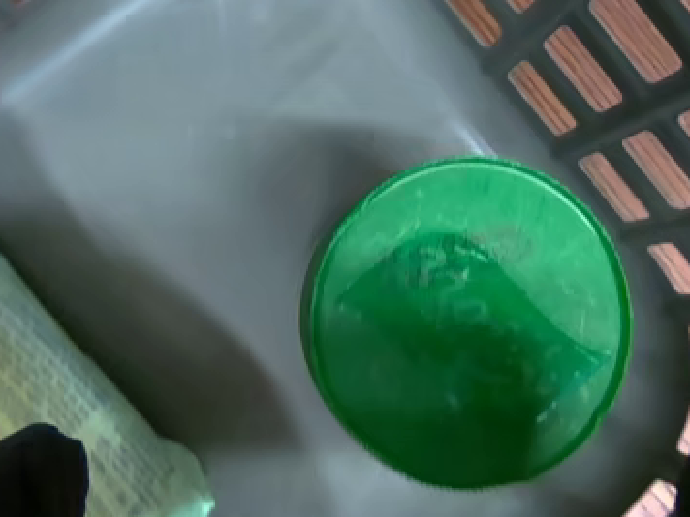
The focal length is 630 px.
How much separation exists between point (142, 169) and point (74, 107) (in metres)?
0.028

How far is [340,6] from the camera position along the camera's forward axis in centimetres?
20.6

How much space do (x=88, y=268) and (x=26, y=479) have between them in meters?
0.118

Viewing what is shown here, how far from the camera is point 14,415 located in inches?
6.21

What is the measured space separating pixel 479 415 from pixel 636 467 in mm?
109

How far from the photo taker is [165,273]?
20.0 centimetres

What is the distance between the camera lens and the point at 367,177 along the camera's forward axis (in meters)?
0.206

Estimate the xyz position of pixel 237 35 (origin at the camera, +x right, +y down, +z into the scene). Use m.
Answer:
(-0.035, -0.072, 0.203)

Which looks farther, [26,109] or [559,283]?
[26,109]

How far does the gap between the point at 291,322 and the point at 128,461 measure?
0.062 metres

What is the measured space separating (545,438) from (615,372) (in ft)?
0.064

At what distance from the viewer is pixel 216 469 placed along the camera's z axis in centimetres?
19.9

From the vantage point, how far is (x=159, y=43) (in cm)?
20.1

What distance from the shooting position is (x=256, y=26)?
204mm

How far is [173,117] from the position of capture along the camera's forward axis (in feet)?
0.660

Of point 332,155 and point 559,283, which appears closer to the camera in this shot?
point 559,283

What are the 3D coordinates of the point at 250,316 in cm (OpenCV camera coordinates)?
(-2.9, 1.8, 20.2)

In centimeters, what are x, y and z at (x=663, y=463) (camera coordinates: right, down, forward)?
(10.1, 6.5, 19.5)

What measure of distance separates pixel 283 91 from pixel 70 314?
9.6cm

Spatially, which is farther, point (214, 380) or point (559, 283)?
point (214, 380)

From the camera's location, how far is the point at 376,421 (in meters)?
0.123
